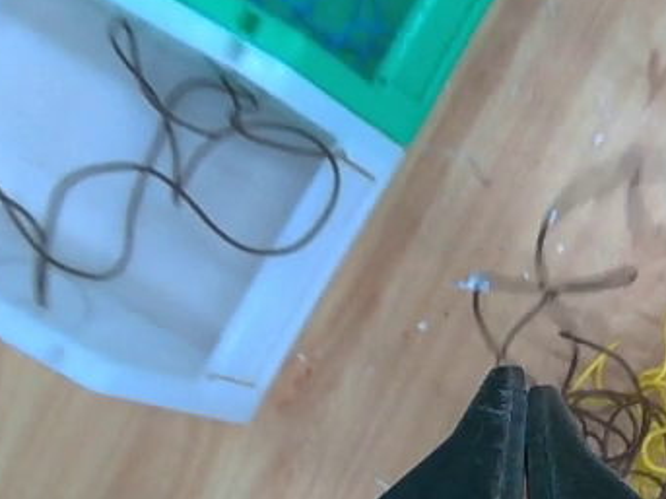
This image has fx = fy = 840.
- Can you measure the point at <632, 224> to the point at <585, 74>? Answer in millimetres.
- 66 millimetres
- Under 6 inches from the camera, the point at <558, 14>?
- no
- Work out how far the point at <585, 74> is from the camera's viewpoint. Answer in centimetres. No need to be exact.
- 34 centimetres
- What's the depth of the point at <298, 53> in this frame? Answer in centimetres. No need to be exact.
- 28 centimetres
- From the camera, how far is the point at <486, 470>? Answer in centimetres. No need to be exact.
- 10 centimetres
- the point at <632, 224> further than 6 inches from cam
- yes
